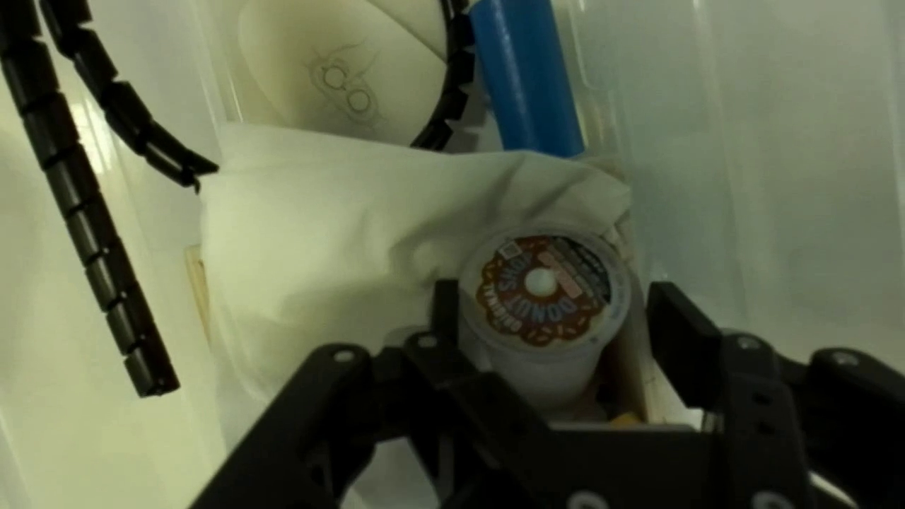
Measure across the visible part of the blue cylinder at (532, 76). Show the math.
Actual size ≈ 3.0 cm
Edge pixels: (484, 88), (566, 69)
Size in pixels = √((566 - 484)² + (88 - 69)²) = 84 px
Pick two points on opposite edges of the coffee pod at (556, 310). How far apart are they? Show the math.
Actual size ≈ 4.7 cm
Edge pixels: (474, 252), (605, 346)
Size in pixels = √((605 - 474)² + (346 - 252)²) = 161 px
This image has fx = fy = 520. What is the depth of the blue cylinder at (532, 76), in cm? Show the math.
Distance from the camera = focal length × actual size / size in pixels = 520 × 3.0 / 84 = 18.6 cm
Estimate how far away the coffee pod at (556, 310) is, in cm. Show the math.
Distance from the camera = focal length × actual size / size in pixels = 520 × 4.7 / 161 = 15.2 cm
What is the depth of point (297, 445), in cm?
8.8
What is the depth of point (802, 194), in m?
0.216
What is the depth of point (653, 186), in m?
0.214
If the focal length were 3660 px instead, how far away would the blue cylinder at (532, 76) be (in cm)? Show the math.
Distance from the camera = focal length × actual size / size in pixels = 3660 × 3.0 / 84 = 130.7 cm
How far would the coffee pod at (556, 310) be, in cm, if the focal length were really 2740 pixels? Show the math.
Distance from the camera = focal length × actual size / size in pixels = 2740 × 4.7 / 161 = 80.0 cm
